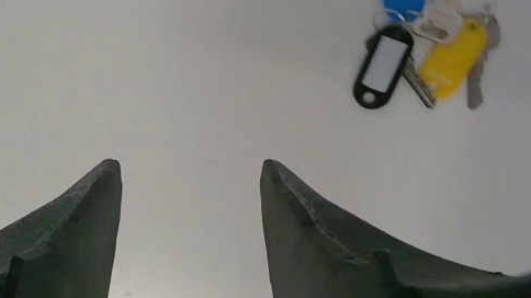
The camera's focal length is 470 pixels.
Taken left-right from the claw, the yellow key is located fifteen centimetres to the right.
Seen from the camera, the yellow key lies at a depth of twenty-six centimetres.
